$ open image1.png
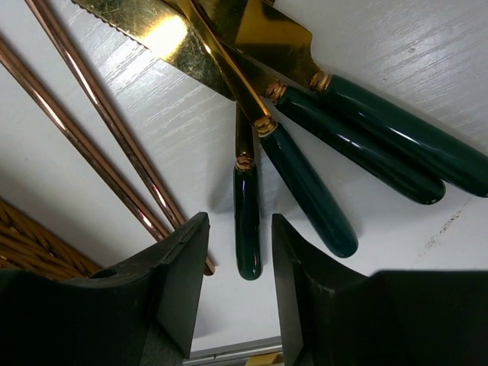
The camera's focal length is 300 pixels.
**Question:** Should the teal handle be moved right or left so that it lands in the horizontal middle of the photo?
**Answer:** Left.

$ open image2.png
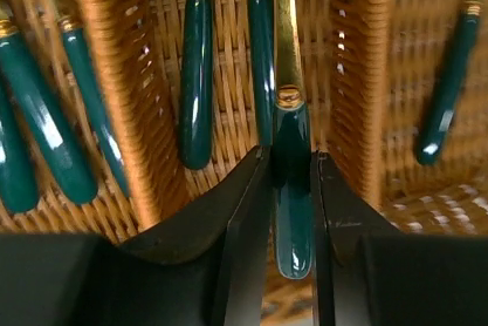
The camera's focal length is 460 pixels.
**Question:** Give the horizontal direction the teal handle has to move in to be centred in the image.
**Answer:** Right.

